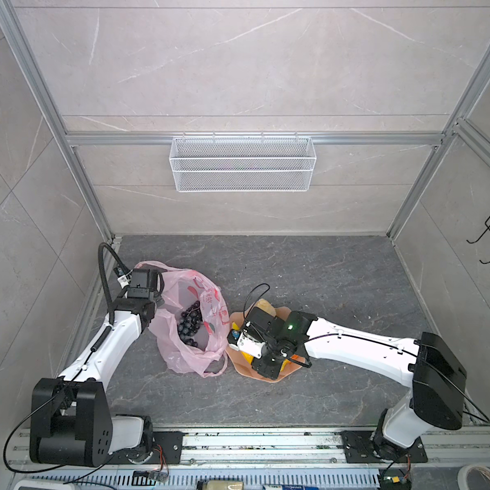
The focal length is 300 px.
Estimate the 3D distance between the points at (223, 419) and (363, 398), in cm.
39.1
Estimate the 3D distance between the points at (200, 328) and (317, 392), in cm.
39.1
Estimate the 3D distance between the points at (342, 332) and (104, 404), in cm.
40.2
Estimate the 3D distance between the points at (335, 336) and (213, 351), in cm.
38.8
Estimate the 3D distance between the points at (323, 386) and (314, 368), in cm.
5.2
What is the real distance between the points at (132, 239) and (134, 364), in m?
0.535
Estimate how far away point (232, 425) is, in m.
0.802
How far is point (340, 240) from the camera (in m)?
1.219
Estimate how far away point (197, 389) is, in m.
0.845
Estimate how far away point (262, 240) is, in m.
1.219
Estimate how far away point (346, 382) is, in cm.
85.8
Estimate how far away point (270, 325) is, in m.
0.631
